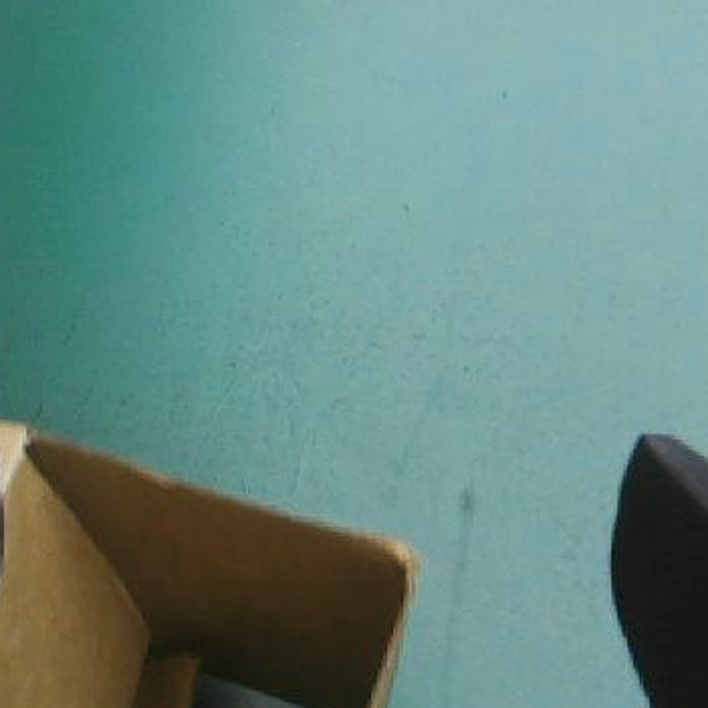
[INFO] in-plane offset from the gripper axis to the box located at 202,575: 0.032 m to the left / 0.136 m down.
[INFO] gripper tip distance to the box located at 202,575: 0.206 m.
